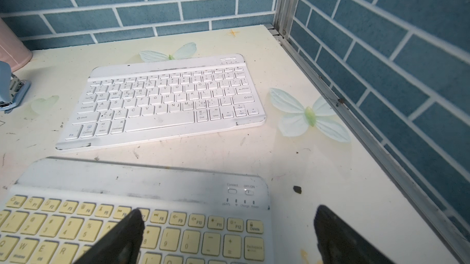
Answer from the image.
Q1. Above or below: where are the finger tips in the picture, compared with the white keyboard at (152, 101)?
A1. below

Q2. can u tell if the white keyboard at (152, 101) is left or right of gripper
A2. left

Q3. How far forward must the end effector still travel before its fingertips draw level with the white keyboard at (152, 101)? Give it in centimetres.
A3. 16.2

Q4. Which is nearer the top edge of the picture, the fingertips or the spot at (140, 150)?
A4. the spot at (140, 150)

